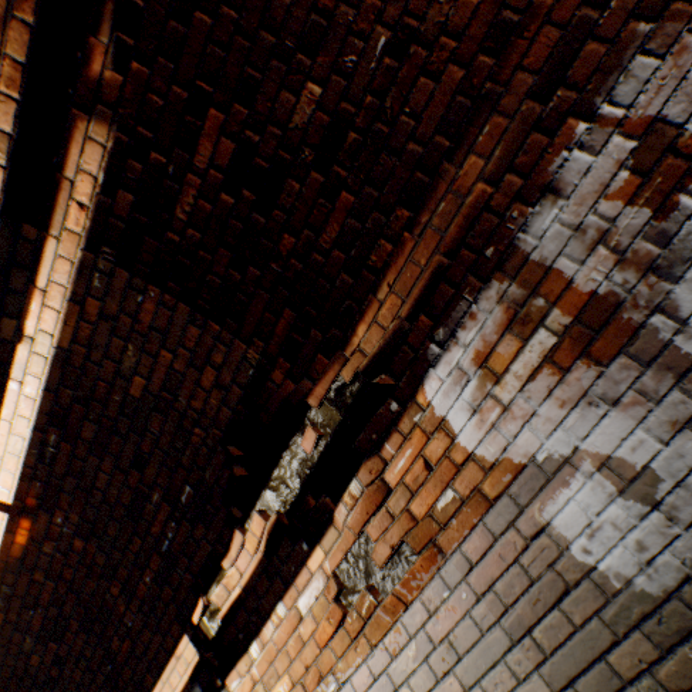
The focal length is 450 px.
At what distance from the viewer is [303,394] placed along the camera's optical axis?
2299 millimetres

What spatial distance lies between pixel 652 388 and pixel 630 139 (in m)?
0.81

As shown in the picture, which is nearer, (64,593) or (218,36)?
(218,36)

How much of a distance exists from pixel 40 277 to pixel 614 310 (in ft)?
9.13

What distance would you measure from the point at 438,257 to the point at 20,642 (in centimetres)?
446

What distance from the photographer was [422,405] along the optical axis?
1.90 m

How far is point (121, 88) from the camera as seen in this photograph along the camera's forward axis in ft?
7.52

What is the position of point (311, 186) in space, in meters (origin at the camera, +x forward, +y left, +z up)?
(2.21, 0.15, 0.73)

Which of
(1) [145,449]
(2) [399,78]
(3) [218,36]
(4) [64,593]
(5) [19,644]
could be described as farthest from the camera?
(5) [19,644]

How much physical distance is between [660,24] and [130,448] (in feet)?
10.6

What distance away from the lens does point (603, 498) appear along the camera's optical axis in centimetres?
135

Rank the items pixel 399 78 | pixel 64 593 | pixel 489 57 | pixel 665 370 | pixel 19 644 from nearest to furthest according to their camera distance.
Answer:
pixel 665 370, pixel 489 57, pixel 399 78, pixel 64 593, pixel 19 644

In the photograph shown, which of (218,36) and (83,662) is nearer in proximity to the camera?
(218,36)

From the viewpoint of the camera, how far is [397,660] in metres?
1.84

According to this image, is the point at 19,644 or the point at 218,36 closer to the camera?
the point at 218,36

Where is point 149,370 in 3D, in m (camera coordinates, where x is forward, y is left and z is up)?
(2.75, 1.12, -0.15)

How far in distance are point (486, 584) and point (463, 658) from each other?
315mm

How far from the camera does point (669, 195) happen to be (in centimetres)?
134

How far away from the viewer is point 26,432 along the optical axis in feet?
9.87

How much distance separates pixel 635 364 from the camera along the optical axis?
1344 millimetres

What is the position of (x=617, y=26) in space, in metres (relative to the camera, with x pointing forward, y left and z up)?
(1.51, -0.90, 1.05)

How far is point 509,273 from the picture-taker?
66.4 inches

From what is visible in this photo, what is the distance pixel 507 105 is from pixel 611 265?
0.75 m
